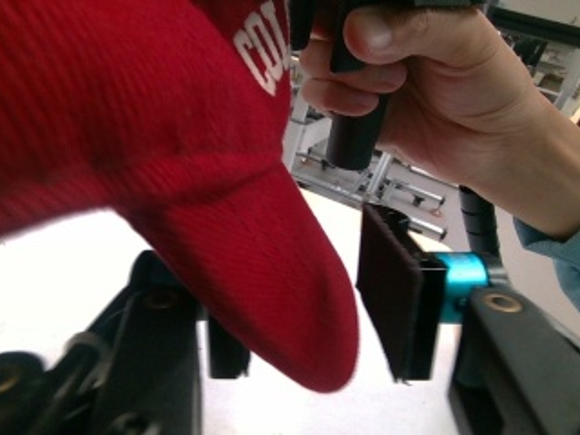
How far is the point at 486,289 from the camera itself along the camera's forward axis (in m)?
0.08

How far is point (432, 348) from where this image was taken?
81 mm

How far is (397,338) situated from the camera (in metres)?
0.08

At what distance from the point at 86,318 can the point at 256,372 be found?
0.14 meters

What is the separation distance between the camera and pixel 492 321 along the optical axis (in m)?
0.07

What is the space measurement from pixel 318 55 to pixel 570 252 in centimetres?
17.0

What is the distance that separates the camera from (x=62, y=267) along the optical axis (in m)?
0.34

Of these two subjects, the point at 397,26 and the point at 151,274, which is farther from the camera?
the point at 397,26

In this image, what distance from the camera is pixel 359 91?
19.1 cm

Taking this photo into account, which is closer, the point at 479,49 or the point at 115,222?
the point at 479,49

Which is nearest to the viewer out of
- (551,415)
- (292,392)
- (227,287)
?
(551,415)

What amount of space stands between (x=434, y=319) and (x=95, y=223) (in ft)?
1.34

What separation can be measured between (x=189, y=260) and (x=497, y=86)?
158 mm

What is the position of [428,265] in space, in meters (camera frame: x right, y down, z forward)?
(0.027, 0.009, 0.078)

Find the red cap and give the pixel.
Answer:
[67, 136]

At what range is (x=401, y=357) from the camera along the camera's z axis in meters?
0.08

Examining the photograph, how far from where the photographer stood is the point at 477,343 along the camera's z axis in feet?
0.22

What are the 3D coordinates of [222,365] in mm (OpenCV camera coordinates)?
(-15, 31, 83)
